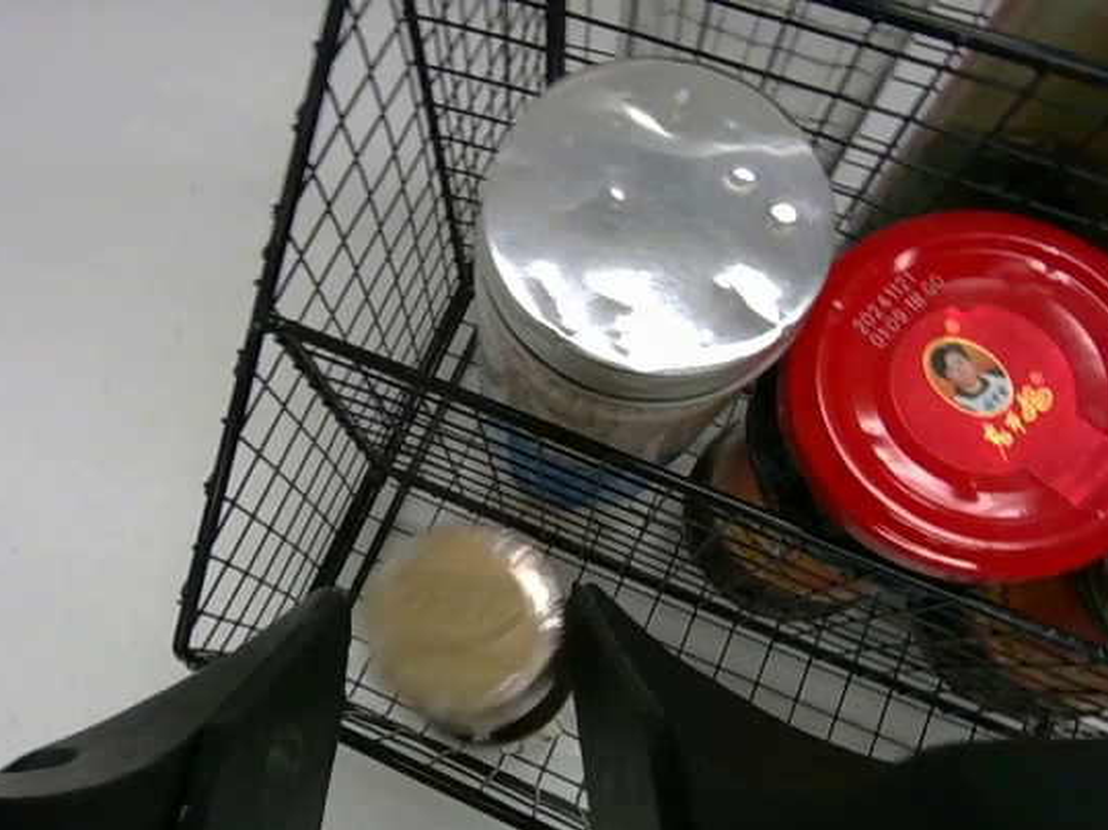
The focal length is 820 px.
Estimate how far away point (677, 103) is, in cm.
13.2
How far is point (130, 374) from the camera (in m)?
0.335
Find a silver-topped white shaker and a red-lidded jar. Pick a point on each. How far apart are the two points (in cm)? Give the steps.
Silver-topped white shaker: pixel (658, 216), depth ≈ 13.0 cm
Red-lidded jar: pixel (971, 393), depth ≈ 13.4 cm
Offset in the image plane ≈ 6.0 cm
Depth offset = 13.4 - 13.0 = 0.4 cm
Distance = √(offset in the image plane² + depth offset²) = √(6.0² + 0.4²) = 6.0 cm
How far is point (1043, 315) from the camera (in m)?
0.136
